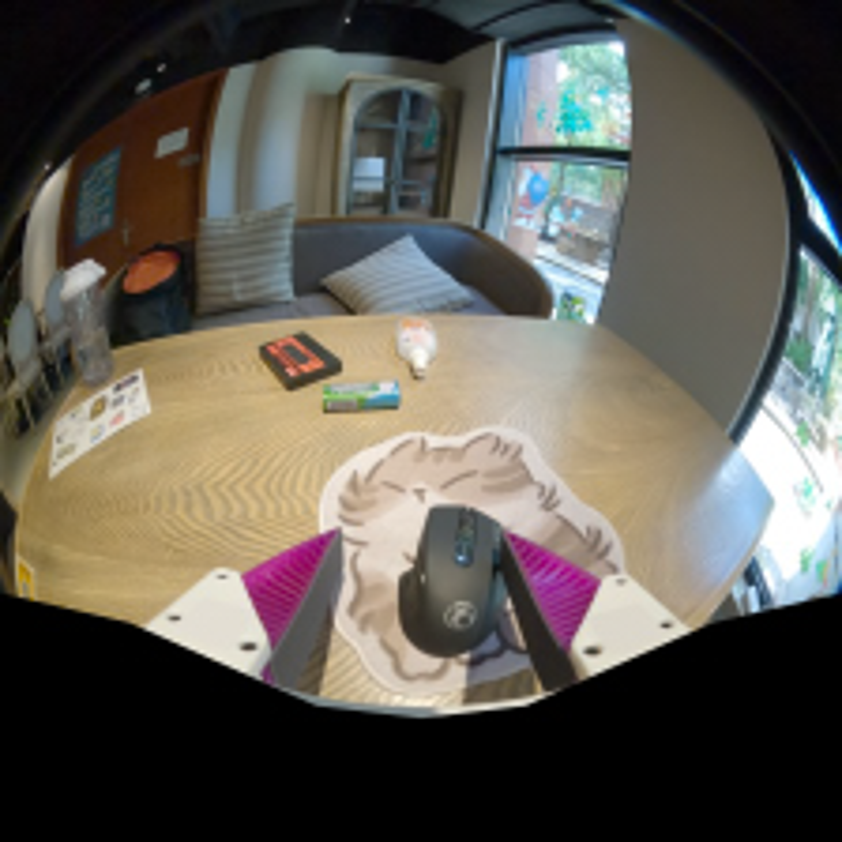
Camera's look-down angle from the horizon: 39°
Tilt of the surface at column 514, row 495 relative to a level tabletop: 1°
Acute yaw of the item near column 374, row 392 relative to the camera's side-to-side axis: 12°
